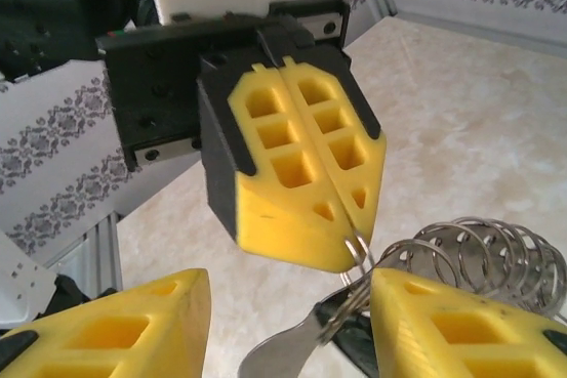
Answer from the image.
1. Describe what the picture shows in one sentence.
Two robot grippers with yellow fingers are working over a pale marbled surface, with a coiled wire utensil and another shiny metal utensil between them and patterned wall panels behind.
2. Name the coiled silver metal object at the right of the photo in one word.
Whisk
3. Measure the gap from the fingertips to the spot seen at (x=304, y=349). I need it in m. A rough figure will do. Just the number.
0.04
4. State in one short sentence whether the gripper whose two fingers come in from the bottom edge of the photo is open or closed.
The gripper is open.
